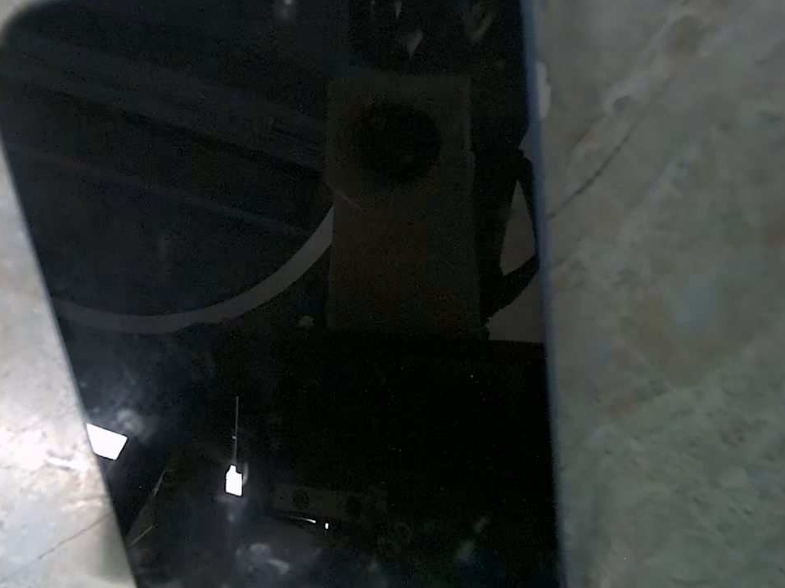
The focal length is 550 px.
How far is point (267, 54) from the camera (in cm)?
6.9
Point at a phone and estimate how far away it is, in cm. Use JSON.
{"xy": [266, 119], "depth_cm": 7.2}
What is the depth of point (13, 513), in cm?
10.5
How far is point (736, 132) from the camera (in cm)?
7.4
